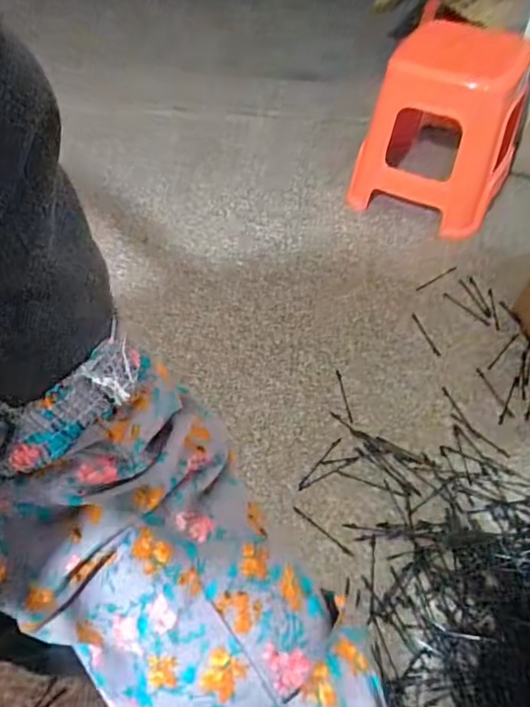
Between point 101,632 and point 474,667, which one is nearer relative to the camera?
point 101,632

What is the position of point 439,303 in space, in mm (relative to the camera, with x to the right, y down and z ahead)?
(366, -103, 1133)

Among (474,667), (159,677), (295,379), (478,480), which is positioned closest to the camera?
(159,677)

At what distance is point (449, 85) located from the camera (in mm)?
1185

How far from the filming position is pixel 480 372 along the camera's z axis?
998 millimetres

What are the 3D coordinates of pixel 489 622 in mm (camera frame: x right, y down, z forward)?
(307, 369, 711)

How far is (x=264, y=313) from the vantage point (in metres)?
1.109

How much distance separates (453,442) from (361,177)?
0.725 m

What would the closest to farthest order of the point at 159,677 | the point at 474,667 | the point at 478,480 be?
the point at 159,677 → the point at 474,667 → the point at 478,480

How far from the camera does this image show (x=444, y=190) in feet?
4.115

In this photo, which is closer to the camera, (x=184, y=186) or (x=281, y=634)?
(x=281, y=634)

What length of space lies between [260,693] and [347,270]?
3.495 ft

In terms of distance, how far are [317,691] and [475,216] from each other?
1.264 m

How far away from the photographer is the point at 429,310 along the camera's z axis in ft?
3.641

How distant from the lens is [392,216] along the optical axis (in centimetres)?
128.8

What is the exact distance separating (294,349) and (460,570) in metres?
0.487

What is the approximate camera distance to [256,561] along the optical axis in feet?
0.727

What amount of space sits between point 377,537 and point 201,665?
65.5 centimetres

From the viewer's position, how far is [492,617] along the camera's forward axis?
715 millimetres

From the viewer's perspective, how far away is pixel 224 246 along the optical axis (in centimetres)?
124.2

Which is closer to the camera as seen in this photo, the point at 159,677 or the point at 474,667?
the point at 159,677

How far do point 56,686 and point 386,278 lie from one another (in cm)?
96.1

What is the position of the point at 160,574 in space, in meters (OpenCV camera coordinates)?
(-0.042, 0.087, 0.201)
